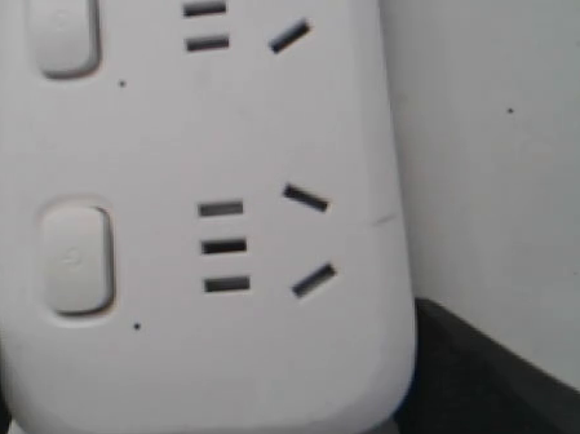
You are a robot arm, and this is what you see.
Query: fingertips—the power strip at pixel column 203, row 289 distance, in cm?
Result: 2.7 cm.
